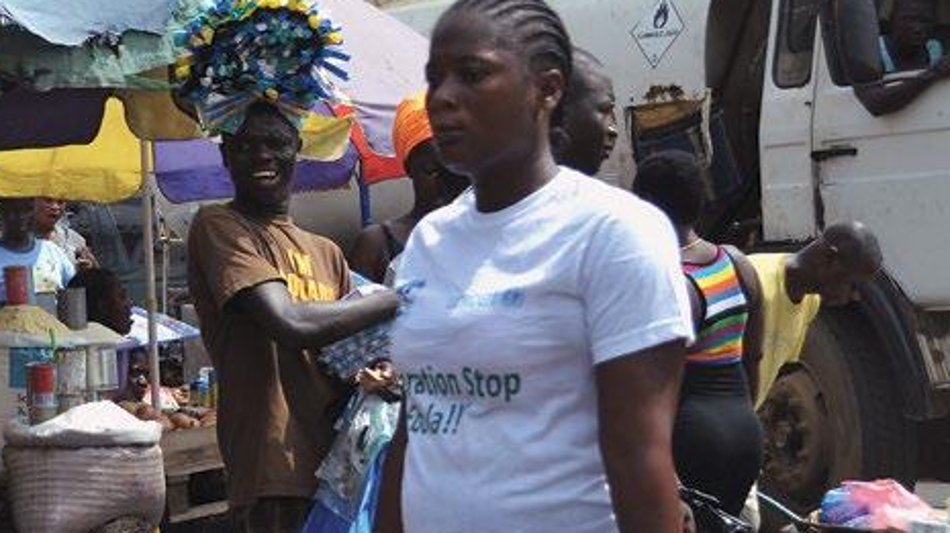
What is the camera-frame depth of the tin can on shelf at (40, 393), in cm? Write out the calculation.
Edges: (41, 362), (43, 423)
Actual size across the line of sight ≈ 16.9 cm
Size in pixels = sqrt((43 - 41)^2 + (423 - 362)^2) = 61 px
Focal length ≈ 2160 px
Depth = focal length * actual size / size in pixels = 2160 * 16.9 / 61 = 598.4 cm
